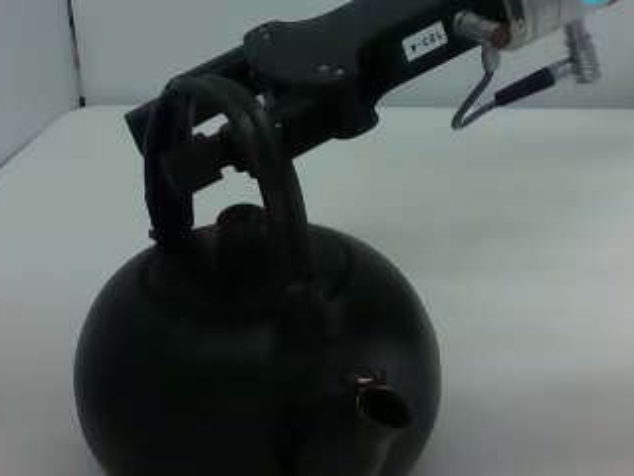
Quick check: how far is pixel column 177, row 104 from pixel column 363, row 439, in millimeters? Answer in a sentence. It comes to 126 millimeters.
In terms of distance to the camera, which is greater: pixel column 363, row 439 or pixel column 502, row 143? Tell me briefly. Looks like pixel column 502, row 143.
How much more distant from the viewpoint is pixel column 12, row 54 than pixel column 351, row 375, in millimeters? Tell me briefly. Approximately 398 millimeters.
Depth check: which is nearer the camera, pixel column 177, row 104 or pixel column 199, row 213? Tell me briefly. Closer: pixel column 177, row 104
dist pixel column 199, row 213 to pixel column 502, row 143, in millimeters? Tell me briefly. Roughly 202 millimeters in a straight line.
how far away is pixel column 18, row 280 from the camera in this shot
Report lengths in millimeters. Answer in a sentence. It's about 638 millimeters away.
what is distance between pixel column 351, row 375 and pixel column 12, row 54
Report lengths in millimeters. Answer in a sentence. That's roughly 483 millimeters.
